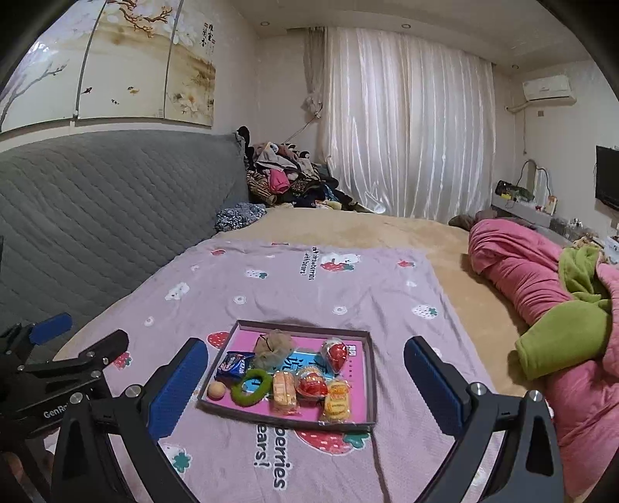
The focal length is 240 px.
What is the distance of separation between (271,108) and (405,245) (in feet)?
7.674

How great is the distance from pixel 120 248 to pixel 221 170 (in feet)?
3.007

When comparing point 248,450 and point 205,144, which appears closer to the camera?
point 248,450

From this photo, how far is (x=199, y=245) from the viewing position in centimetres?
94.0

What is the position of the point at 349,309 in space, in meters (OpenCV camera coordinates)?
(0.109, 0.101, 0.610)

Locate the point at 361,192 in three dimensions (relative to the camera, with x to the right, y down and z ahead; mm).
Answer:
(573, -826, 2389)

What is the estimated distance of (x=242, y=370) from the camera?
1.319ft

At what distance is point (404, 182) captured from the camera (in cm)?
233.8

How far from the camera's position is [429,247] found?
104.8 cm

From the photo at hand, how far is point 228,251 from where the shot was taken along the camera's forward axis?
92.1cm

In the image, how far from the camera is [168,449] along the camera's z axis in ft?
0.821

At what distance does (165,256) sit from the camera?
34.80 inches

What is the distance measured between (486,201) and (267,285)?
119.91 inches

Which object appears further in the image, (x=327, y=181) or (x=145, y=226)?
(x=327, y=181)

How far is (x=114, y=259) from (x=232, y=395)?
0.638m

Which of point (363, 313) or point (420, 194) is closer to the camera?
point (363, 313)

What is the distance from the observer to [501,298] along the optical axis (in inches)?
25.02
